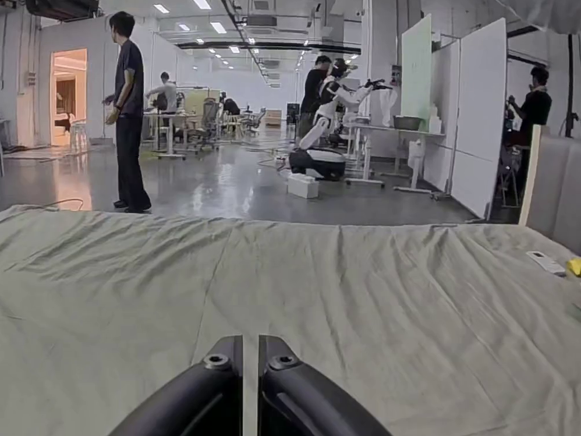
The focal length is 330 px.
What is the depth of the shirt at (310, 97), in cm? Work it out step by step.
Real size ≈ 61.0 cm
Endpoints: (306, 113), (318, 68)
Size in the image = √((318 − 306)² + (113 − 68)²) = 47 px
Distance = focal length × real size / size in the image = 330 × 61.0 / 47 = 428.3 cm
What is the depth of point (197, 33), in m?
7.312
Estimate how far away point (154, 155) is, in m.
5.521
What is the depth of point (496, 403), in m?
0.302
